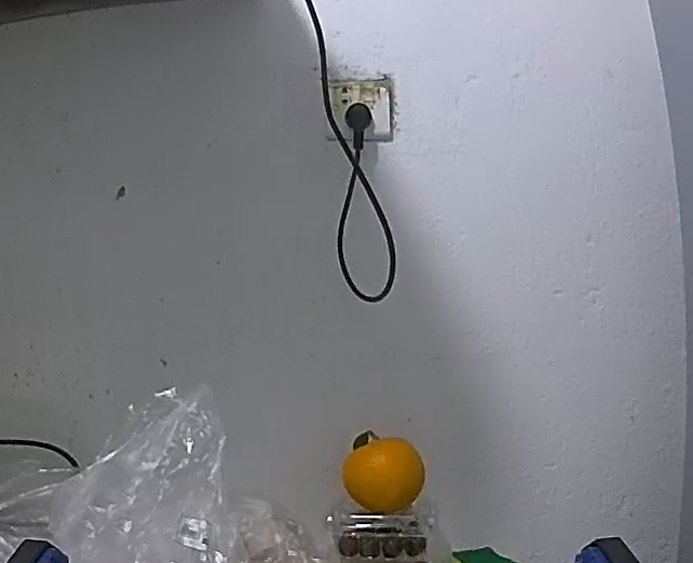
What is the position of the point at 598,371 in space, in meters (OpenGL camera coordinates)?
(0.353, -0.120, -0.877)

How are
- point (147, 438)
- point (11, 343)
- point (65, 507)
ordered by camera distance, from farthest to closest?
point (11, 343)
point (147, 438)
point (65, 507)

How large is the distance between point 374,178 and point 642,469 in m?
0.564

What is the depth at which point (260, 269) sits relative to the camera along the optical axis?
87.5cm

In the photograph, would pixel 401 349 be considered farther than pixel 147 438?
Yes

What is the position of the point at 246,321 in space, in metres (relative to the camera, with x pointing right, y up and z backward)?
(-0.131, -0.053, -0.869)

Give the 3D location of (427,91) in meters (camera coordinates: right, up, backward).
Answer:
(0.114, 0.268, -0.902)

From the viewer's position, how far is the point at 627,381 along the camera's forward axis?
2.876 feet

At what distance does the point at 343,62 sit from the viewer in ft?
2.961

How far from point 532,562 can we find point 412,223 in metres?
0.502

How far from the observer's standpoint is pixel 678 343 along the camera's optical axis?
0.883 meters

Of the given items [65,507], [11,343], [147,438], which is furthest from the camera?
[11,343]

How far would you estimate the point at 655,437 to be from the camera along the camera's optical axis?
871mm

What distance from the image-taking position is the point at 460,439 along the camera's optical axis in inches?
34.00

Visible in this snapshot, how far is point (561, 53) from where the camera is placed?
2.999ft

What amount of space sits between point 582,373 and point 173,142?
2.126 ft

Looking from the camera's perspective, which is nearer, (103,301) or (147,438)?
(147,438)

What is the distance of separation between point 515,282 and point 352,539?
0.402 meters

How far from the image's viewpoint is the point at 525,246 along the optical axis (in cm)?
88.8

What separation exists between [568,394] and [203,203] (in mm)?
562

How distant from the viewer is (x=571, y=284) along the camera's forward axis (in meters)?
0.886

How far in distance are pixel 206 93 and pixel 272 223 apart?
21.2cm
